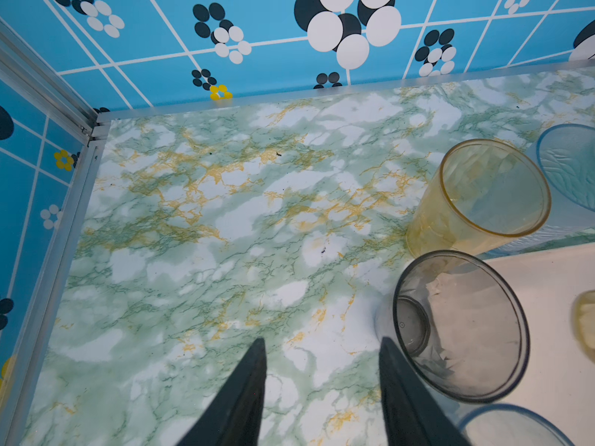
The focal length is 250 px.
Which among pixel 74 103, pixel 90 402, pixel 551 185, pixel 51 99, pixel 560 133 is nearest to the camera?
pixel 551 185

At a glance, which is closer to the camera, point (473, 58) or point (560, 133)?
point (560, 133)

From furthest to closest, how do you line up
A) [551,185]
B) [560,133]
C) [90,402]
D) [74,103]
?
1. [74,103]
2. [90,402]
3. [560,133]
4. [551,185]

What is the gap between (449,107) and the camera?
14.97 inches

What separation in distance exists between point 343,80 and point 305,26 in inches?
4.46

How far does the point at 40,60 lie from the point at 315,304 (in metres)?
0.500

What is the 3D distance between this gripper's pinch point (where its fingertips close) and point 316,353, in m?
0.205

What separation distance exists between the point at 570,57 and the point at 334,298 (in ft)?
2.062

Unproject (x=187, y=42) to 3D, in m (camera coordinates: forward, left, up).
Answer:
(0.373, 0.161, 0.252)

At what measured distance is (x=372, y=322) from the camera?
286 millimetres

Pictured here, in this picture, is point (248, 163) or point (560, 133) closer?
point (560, 133)

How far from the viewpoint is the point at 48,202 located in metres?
0.418

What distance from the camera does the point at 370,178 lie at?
1.147 ft

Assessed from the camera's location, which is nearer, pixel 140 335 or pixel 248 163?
pixel 140 335

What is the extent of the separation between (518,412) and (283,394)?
205 mm

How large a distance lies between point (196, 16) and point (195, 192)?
22.8 cm

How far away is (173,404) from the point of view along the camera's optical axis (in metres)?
0.282

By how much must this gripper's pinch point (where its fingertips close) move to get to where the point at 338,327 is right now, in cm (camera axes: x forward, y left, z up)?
(19.1, -4.1, -6.5)

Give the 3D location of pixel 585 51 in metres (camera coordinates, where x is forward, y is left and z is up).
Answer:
(0.404, -0.550, 0.306)

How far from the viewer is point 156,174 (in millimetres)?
387

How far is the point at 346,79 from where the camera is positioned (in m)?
0.438

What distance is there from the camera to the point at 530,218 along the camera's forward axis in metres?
0.177

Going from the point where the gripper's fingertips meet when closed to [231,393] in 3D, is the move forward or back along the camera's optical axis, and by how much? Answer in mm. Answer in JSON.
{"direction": "back", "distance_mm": 26}

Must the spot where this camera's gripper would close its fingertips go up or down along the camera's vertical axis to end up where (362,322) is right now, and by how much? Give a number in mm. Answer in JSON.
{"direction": "down", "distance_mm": 60}

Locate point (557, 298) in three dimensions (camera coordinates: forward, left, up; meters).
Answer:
(0.267, -0.303, -0.083)

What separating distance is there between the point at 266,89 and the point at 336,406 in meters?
0.451

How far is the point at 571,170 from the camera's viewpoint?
22.1cm
